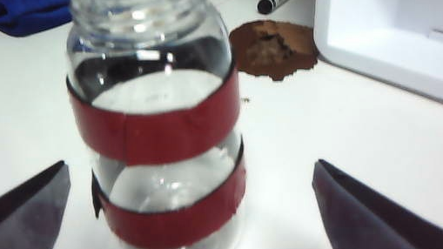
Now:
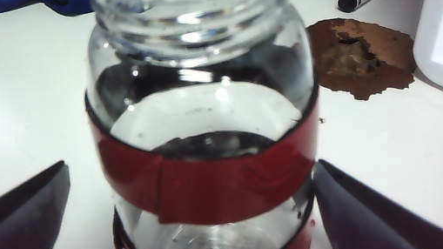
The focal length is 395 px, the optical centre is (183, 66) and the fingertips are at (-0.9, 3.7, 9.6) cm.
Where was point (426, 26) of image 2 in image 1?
[320, 17]
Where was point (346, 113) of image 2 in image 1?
[266, 93]
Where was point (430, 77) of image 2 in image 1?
[329, 57]
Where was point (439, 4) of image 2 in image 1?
out of view
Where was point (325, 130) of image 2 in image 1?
[251, 107]
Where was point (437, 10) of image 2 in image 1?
[323, 2]
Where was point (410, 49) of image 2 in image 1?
[315, 39]
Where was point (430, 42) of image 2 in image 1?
[324, 29]
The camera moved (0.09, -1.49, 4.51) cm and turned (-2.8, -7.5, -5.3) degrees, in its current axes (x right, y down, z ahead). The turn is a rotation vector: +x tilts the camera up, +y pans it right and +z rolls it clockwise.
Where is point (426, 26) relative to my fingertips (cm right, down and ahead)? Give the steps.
Same point in image 1: (320, 17)
Lens distortion: small
Without the rotation = (320, 17) rotated by (2.8, 7.5, 5.3) degrees = (387, 10)
Parallax in x = 387 − 426 = -39 px
Pixels from centre = 387 − 183 = 204 px
Depth = (focal length × move right − pixels from centre × move ahead) ÷ parallax = (395 × 0.09 − 204 × 4.51) ÷ (-39) = (35.55 − 920.04) ÷ (-39) = -884.49 ÷ (-39) = 22.7 cm
Right of the camera = (x − centre x) × depth ÷ focal length = (426 − 183) × 22.7 ÷ 395 = 14.0 cm
Down from the camera = (y − centre y) × depth ÷ focal length = (26 − 66) × 22.7 ÷ 395 = -2.3 cm
From the fingertips = (right, down, depth) − fingertips = (14.0, -2.3, 22.7) − (-0.9, 3.7, 9.6) = (14.9, -6.0, 13.1) cm
Between the fingers? no
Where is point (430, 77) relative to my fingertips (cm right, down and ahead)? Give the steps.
Same point in image 1: (329, 57)
Lens distortion: small
Without the rotation = (329, 57) rotated by (2.8, 7.5, 5.3) degrees = (392, 53)
Parallax in x = 392 − 430 = -38 px
Pixels from centre = 392 − 183 = 209 px
Depth = (focal length × move right − pixels from centre × move ahead) ÷ parallax = (395 × 0.09 − 209 × 4.51) ÷ (-38) = (35.55 − 942.59) ÷ (-38) = -907.04 ÷ (-38) = 23.9 cm
Right of the camera ≈ 14.8 cm
Down from the camera ≈ 0.6 cm
From the fingertips = (right, down, depth) − fingertips = (14.8, 0.6, 23.9) − (-0.9, 3.7, 9.6) = (15.7, -3.1, 14.3) cm
Between the fingers? no
